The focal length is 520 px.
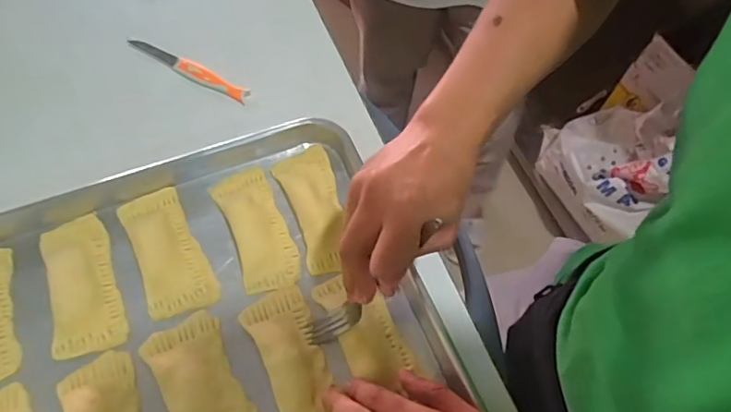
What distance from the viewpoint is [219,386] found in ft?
1.34

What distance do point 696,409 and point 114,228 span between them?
45.7 centimetres

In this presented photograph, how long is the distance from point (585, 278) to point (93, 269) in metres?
0.43

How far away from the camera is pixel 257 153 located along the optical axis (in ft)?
1.67

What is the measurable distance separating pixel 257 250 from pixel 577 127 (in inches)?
45.23

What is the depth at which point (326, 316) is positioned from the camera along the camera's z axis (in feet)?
1.43

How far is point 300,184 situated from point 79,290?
0.21 meters

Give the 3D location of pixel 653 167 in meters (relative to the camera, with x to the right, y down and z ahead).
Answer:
(0.598, -0.079, 1.083)

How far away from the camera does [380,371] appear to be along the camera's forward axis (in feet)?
1.34

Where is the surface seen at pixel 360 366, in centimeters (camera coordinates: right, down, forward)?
(-0.4, 12.6, 41.2)

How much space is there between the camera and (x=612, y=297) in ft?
1.20

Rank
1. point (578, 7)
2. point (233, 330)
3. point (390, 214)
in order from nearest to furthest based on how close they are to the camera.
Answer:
1. point (390, 214)
2. point (578, 7)
3. point (233, 330)

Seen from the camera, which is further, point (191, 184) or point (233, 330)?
point (191, 184)

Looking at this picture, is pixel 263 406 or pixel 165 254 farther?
pixel 165 254

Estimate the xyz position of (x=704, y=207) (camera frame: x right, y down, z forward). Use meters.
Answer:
(0.171, 0.001, 0.263)

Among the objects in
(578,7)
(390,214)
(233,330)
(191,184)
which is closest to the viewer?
(390,214)

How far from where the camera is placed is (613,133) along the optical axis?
4.263ft

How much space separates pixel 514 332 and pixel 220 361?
0.955 ft

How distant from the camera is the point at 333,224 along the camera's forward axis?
1.561ft

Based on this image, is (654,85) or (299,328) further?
(654,85)

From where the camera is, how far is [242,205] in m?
0.49

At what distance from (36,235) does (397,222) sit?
352 millimetres

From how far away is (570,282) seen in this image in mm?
481
